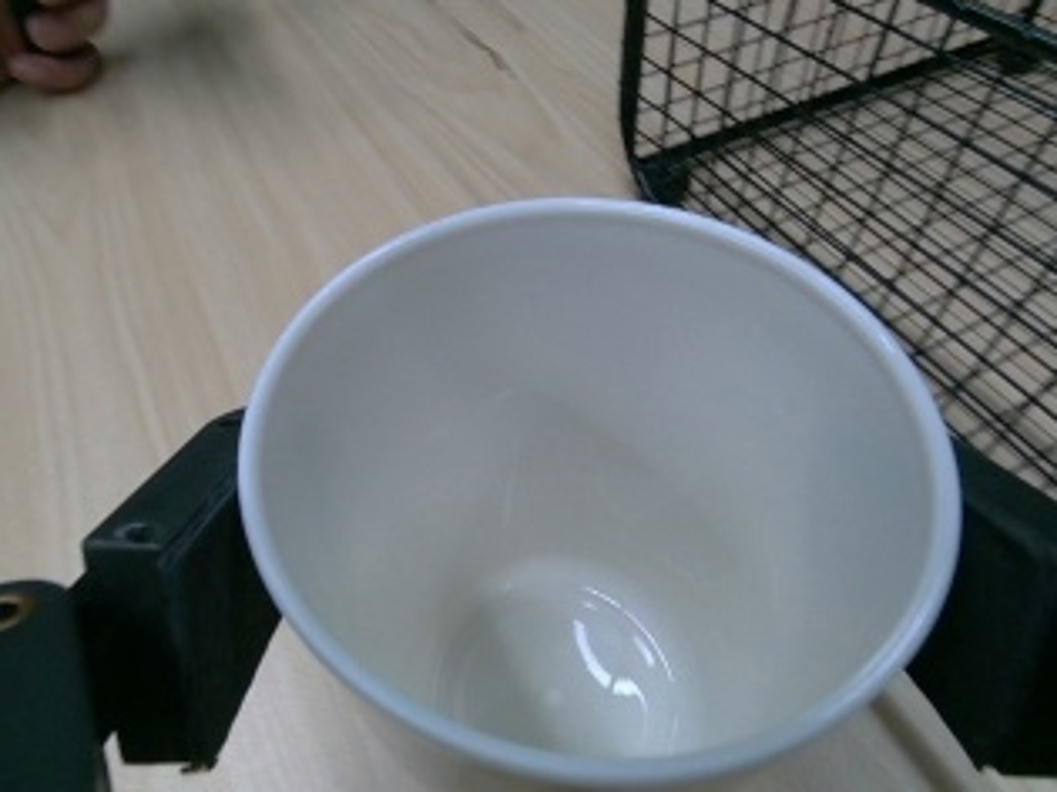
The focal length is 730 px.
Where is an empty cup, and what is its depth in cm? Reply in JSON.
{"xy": [588, 491], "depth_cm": 11.8}
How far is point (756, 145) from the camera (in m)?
0.28
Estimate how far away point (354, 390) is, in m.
0.09
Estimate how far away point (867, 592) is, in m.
0.07
